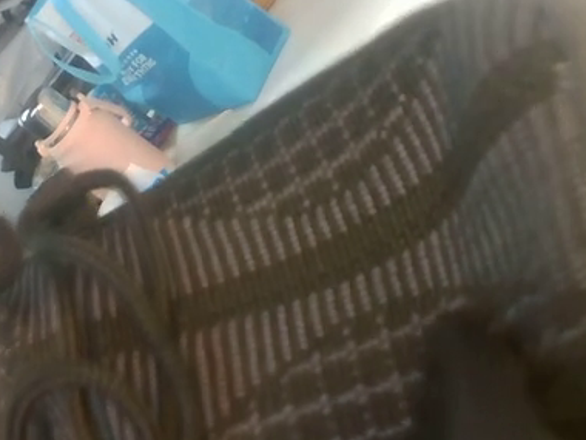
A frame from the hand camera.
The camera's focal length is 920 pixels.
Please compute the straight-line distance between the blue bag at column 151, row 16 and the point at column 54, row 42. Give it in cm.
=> 18.3
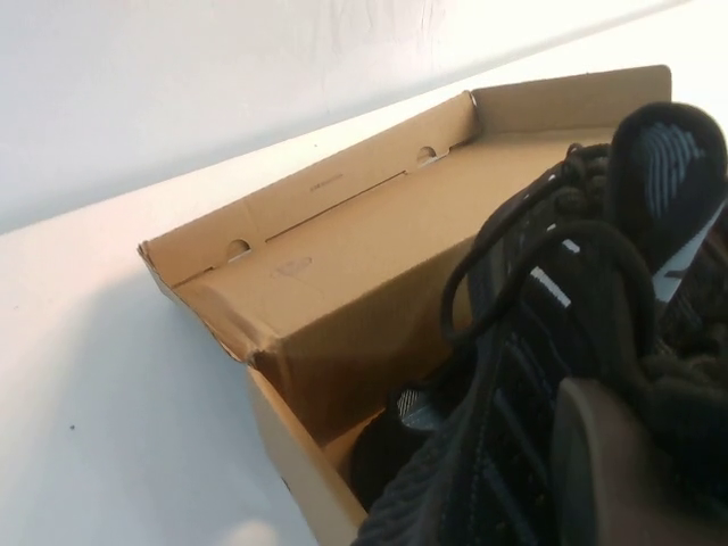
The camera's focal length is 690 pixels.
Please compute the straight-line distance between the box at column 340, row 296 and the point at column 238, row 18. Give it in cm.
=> 32.4
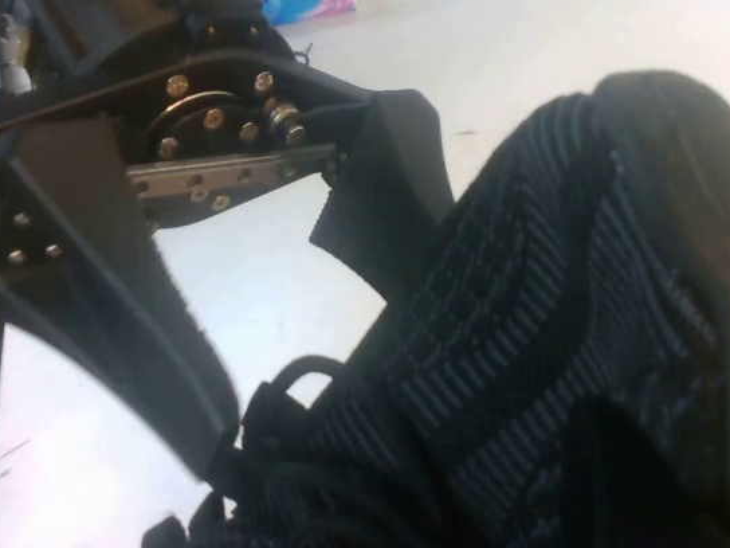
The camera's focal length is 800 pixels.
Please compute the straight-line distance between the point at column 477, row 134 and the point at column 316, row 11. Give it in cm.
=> 35.0
